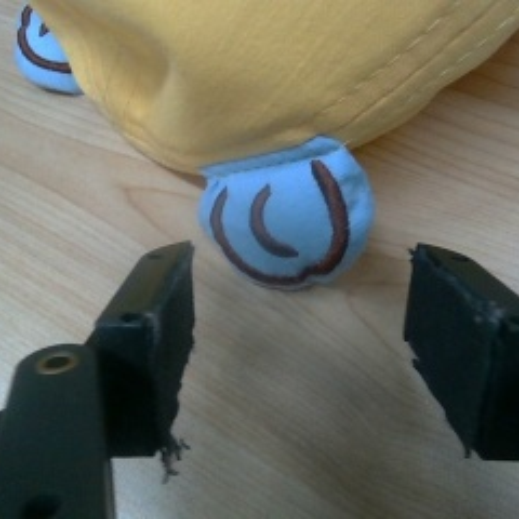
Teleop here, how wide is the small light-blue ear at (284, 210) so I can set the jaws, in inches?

1.6 inches.

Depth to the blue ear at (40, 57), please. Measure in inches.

6.6 inches.

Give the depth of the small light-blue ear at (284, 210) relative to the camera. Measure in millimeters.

106 millimeters.

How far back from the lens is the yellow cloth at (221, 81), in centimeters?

9.0 centimeters.

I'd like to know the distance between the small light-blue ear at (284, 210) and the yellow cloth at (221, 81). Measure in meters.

0.031 meters.

